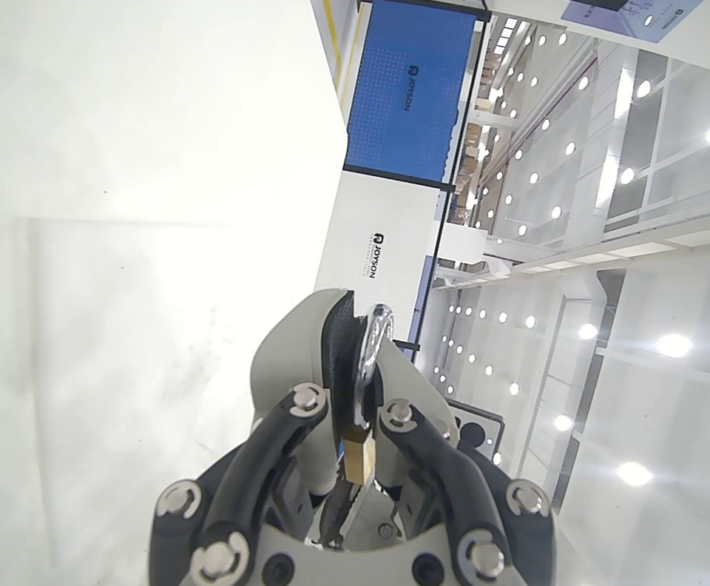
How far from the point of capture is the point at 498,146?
805.7 cm

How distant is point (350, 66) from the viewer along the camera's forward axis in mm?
3215

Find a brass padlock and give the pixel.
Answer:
[361,456]

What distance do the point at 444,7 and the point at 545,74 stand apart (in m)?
5.449

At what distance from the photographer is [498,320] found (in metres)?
7.977

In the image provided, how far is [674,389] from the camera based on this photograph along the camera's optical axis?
196.02 inches

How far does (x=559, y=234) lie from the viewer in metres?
6.966

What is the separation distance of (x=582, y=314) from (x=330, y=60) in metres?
6.514

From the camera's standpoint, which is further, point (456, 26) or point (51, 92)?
point (456, 26)

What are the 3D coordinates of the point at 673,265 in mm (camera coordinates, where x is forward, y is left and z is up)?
(5471, -5162, 471)

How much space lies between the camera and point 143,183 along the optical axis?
0.645 feet

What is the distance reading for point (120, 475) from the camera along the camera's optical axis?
0.224 m

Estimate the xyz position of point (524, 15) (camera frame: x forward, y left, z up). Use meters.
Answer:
(2.982, -1.410, 2.309)

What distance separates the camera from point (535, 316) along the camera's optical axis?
7518mm

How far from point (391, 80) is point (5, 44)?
11.660ft

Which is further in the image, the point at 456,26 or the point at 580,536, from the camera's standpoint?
the point at 580,536

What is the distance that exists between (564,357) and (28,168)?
8199mm

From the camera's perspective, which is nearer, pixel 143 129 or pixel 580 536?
pixel 143 129
